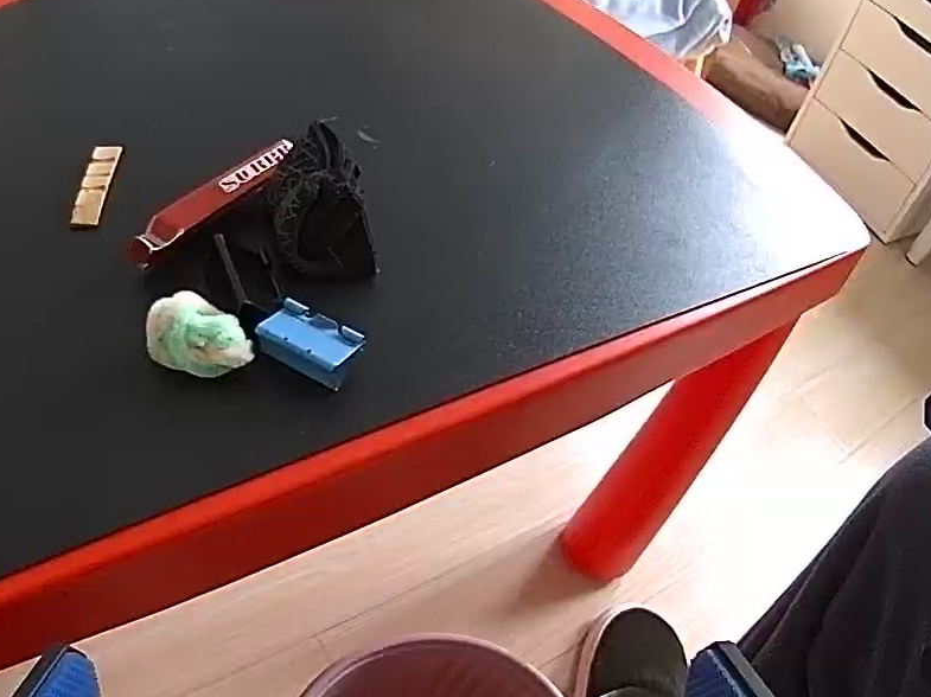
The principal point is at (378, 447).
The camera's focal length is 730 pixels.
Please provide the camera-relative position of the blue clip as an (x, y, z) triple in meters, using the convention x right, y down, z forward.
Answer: -0.027, -0.037, 0.236
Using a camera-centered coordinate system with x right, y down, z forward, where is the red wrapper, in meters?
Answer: -0.069, -0.105, 0.274
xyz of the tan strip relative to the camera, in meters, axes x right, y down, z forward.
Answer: -0.129, -0.118, 0.285
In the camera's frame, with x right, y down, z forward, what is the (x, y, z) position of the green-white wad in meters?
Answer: -0.063, -0.040, 0.230
